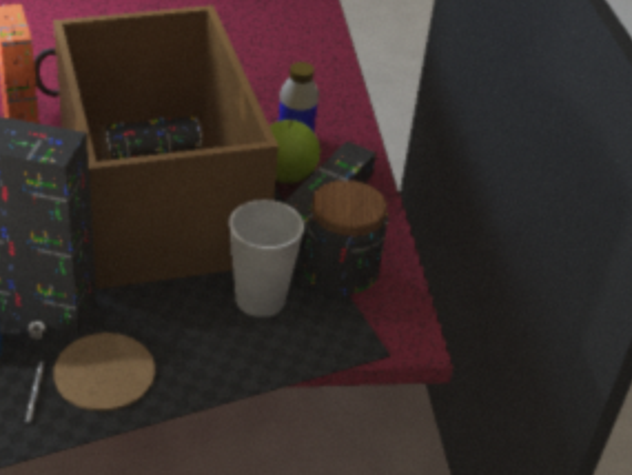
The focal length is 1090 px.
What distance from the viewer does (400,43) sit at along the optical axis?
9.332 feet

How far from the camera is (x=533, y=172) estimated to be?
141.5cm

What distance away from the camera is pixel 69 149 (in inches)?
39.89

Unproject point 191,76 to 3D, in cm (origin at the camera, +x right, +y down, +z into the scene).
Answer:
(-16.1, -20.9, 139.8)

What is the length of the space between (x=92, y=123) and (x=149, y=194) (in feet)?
1.02

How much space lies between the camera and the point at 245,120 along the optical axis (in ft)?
4.03

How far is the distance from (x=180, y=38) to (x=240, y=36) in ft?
0.93

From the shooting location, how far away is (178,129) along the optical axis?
1.32 meters

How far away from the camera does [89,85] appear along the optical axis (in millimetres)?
1359

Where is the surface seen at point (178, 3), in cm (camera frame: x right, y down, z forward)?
(-21.6, -36.8, 169.0)

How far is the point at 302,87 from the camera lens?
1366 millimetres

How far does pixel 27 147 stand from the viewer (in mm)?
1010
